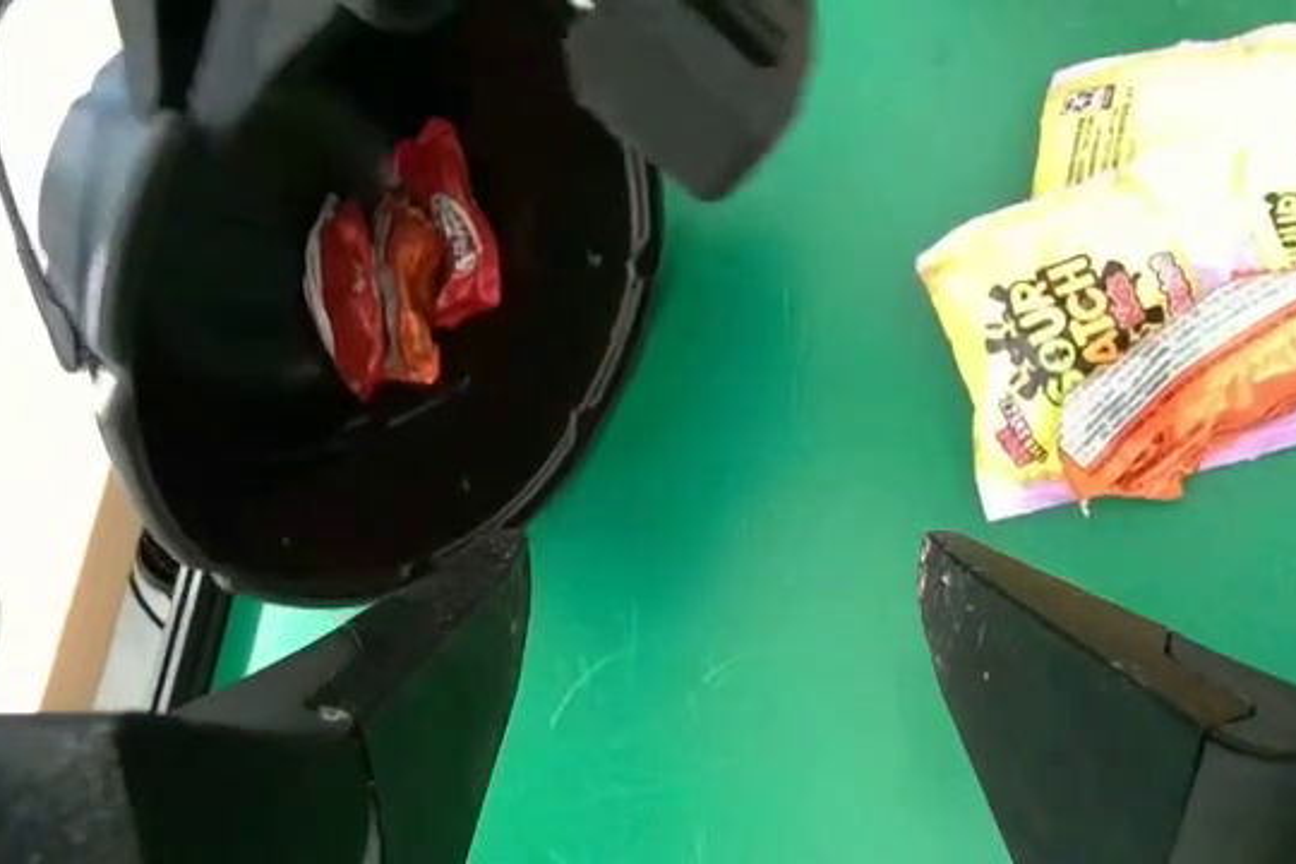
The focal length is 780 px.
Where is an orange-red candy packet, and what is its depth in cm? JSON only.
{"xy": [1287, 327], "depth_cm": 16.6}
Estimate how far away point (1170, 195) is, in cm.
19.5
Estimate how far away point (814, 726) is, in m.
0.22
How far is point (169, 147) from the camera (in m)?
0.16
